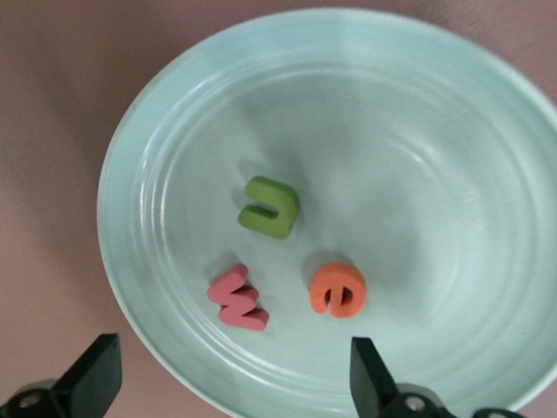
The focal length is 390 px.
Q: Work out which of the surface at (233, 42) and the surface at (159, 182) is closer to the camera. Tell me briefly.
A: The surface at (233, 42) is nearer the lens.
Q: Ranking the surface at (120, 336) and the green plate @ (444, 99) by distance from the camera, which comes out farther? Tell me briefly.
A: The surface at (120, 336) is further away.
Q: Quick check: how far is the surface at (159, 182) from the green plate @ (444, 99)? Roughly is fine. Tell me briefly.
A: Looks like 12 centimeters.
